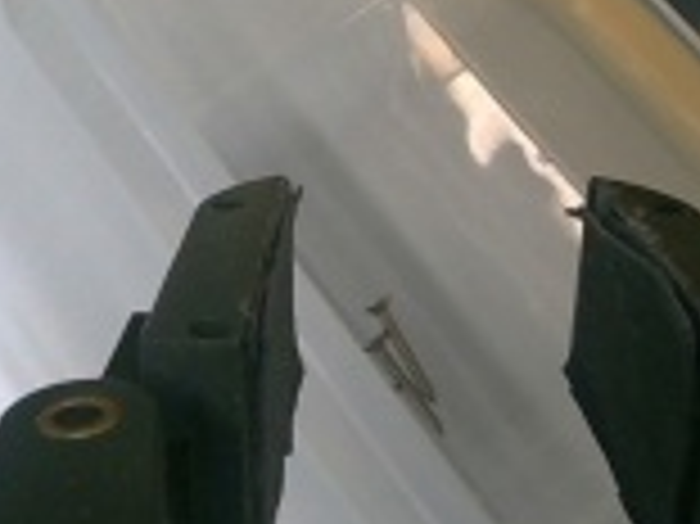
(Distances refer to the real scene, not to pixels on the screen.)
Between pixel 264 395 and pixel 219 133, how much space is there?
17.0 cm

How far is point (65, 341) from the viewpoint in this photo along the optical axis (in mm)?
231

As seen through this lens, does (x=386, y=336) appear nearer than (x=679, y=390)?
No

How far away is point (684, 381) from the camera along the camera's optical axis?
0.081 metres

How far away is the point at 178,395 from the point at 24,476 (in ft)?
0.046

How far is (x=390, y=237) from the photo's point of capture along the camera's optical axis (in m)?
0.239

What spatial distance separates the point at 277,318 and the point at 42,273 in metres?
0.159

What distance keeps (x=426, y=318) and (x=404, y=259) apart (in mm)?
15

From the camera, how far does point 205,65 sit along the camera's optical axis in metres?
0.253

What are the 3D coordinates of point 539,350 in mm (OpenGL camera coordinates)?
(44, -20, -230)

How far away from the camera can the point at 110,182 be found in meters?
0.243

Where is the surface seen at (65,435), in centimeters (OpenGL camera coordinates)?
(-2.0, -1.2, -7.1)

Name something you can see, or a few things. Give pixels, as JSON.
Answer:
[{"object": "small screw", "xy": [399, 359]}, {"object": "clear drawer", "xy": [309, 83]}]

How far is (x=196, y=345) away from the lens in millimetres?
76

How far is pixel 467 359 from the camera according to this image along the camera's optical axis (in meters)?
0.230

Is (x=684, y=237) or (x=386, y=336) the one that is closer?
(x=684, y=237)

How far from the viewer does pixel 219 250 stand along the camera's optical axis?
0.299ft

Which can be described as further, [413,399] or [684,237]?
[413,399]
